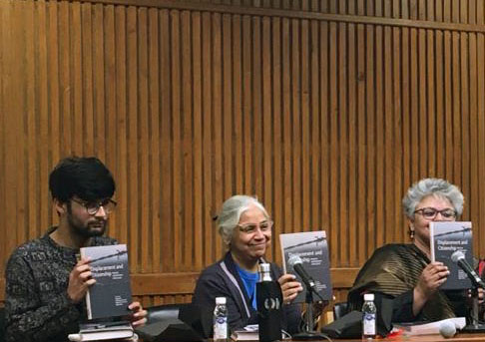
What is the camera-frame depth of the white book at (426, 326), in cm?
447.3
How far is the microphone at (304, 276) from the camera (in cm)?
421.9
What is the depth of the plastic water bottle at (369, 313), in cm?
423.4
